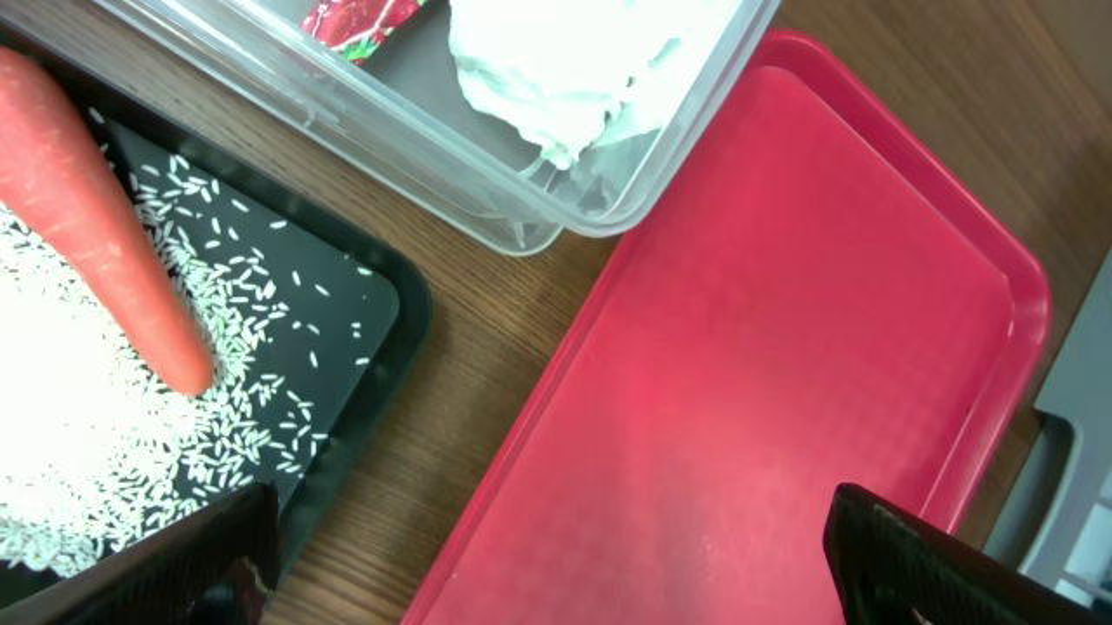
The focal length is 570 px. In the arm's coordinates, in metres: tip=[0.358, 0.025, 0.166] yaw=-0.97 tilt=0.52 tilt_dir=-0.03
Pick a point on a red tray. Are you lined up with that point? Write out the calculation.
Red tray: pixel (801, 348)
Going straight down, the gripper lands at: (433, 369)
Error right in the image ≈ 0.211 m
Error up in the image ≈ 0.004 m
Image right, in the arm's axes = (cos(yaw), sin(yaw)) = (cos(-0.97), sin(-0.97)) = (0.565, -0.825)
Image up, in the arm's axes = (-sin(yaw), cos(yaw)) = (0.825, 0.565)
Move = error right * image right + error up * image up = 0.211 * (0.565, -0.825) + 0.004 * (0.825, 0.565) = (0.123, -0.172) m
New position = tip + move = (0.358, 0.025) + (0.123, -0.172) = (0.481, -0.147) m
Length of the move = sqrt(0.123^2 + (-0.172)^2) = 0.211 m
Lined up (within 0.02 m)? 0.211 >= 0.02, so no
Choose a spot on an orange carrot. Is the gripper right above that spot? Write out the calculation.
Orange carrot: pixel (63, 193)
Going straight down, the gripper lands at: (433, 369)
Error right in the image ≈ -0.126 m
Error up in the image ≈ 0.068 m
Image right, in the arm's axes = (cos(yaw), sin(yaw)) = (cos(-0.97), sin(-0.97)) = (0.565, -0.825)
Image up, in the arm's axes = (-sin(yaw), cos(yaw)) = (0.825, 0.565)
Move = error right * image right + error up * image up = -0.126 * (0.565, -0.825) + 0.068 * (0.825, 0.565) = (-0.015, 0.142) m
New position = tip + move = (0.358, 0.025) + (-0.015, 0.142) = (0.343, 0.167) m
Length of the move = sqrt((-0.015)^2 + 0.142^2) = 0.143 m
Lined up (within 0.02 m)? 0.143 >= 0.02, so no
